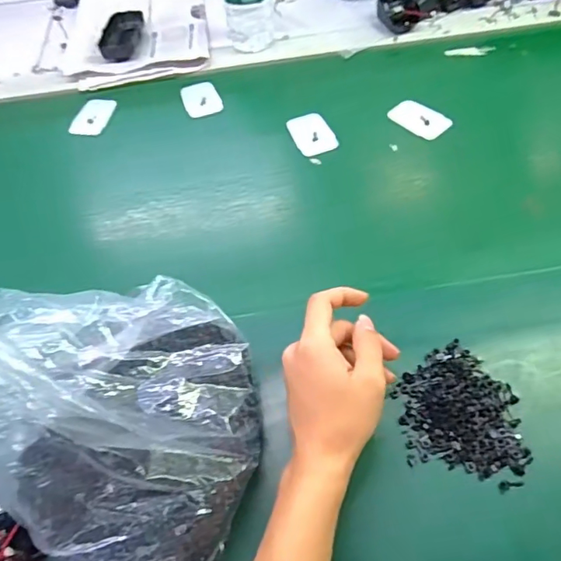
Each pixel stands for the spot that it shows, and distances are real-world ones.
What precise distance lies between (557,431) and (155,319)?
319mm

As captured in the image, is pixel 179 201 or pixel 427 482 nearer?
pixel 427 482

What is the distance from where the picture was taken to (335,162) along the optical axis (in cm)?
58.1

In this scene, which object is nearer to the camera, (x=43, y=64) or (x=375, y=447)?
(x=375, y=447)

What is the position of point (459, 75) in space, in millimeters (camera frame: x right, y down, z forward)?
(256, -292, 710)

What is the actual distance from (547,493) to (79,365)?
1.137ft

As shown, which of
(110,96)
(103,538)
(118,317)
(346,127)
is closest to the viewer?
(103,538)

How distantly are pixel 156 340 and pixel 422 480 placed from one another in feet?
0.741

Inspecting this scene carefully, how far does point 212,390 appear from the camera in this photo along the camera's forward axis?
1.218ft

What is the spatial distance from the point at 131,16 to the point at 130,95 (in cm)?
17.3

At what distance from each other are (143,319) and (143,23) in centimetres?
57.5

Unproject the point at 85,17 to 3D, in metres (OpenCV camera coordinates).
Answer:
(-0.305, -0.412, 0.780)

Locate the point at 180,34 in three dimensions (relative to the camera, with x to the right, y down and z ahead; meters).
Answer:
(-0.146, -0.361, 0.729)

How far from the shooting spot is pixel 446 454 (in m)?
0.375

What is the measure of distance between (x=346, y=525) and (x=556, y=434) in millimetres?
175

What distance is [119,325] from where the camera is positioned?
0.367 metres

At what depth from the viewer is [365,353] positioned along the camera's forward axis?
0.352 metres

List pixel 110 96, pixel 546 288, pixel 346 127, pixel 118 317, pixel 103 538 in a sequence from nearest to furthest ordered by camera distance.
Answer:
pixel 103 538 < pixel 118 317 < pixel 546 288 < pixel 346 127 < pixel 110 96

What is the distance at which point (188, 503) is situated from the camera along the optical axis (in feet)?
1.058

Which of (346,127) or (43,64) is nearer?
(346,127)

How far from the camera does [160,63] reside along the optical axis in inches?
27.30

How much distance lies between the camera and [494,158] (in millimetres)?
868

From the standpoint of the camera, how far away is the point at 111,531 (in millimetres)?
317
